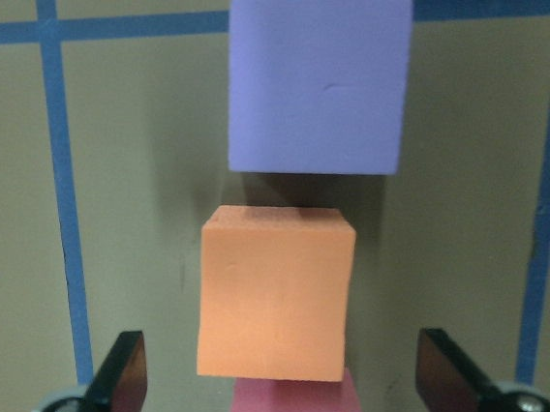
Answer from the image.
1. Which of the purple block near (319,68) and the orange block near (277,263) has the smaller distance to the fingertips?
Of the purple block near (319,68) and the orange block near (277,263), the manipulator's fingertips sit nearer to the orange block.
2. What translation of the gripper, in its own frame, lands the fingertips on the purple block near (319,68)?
The hand-frame displacement from the fingertips to the purple block near (319,68) is 1.2 cm right, 9.3 cm up and 1.2 cm forward.
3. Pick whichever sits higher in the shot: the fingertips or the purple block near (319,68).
The purple block near (319,68) is higher in the shot.
